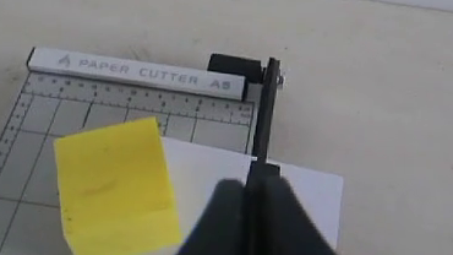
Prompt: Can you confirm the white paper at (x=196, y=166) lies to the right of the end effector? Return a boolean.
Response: False

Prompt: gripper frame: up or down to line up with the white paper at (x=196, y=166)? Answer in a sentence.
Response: In the gripper frame, pointing straight at the white paper at (x=196, y=166) requires the gripper to move down.

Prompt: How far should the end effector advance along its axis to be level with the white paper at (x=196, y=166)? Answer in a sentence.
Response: The remaining forward travel before the fingers are even with the white paper at (x=196, y=166) is 26.1 cm.

